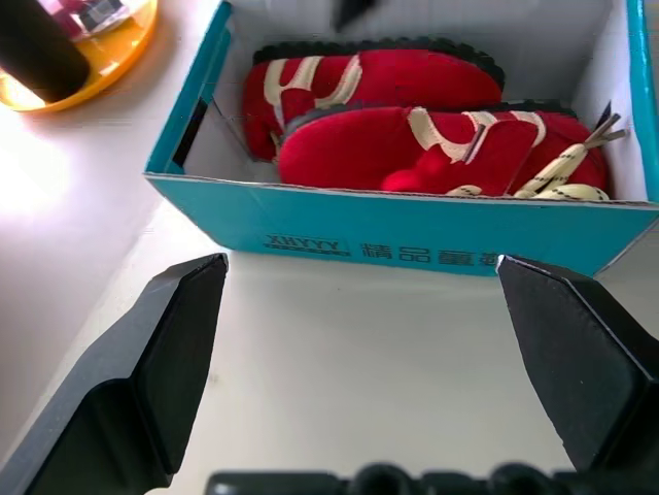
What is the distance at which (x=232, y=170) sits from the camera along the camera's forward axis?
272 millimetres

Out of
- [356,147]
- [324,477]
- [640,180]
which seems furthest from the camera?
[356,147]

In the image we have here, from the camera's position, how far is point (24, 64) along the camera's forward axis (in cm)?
35.2

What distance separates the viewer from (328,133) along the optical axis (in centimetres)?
20.8

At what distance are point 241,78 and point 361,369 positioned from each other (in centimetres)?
19.7

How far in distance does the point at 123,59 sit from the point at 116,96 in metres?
0.04

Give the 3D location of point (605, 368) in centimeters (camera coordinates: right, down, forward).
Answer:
(4.5, 1.9, 6.5)

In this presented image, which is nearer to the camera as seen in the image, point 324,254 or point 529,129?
point 529,129

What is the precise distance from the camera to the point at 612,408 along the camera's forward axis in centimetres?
6.3

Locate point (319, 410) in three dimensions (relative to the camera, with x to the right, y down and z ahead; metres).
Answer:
(-0.006, 0.086, 0.215)

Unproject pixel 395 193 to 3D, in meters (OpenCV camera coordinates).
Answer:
(0.027, -0.023, 0.169)

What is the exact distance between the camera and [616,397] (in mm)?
63

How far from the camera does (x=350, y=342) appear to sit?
22.9 cm

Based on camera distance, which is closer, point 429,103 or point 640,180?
point 640,180

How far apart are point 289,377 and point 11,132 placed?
0.38 meters

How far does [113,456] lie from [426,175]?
17.7 cm

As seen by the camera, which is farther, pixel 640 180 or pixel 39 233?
pixel 39 233

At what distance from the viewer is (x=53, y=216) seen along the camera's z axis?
0.33m

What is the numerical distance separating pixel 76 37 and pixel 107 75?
3.68 inches

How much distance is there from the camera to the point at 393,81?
22.4 centimetres

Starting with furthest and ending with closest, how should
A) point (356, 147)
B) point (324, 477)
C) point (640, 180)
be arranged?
point (356, 147) > point (640, 180) > point (324, 477)

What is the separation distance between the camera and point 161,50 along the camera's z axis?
1.293ft

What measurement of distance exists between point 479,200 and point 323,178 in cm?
8.6
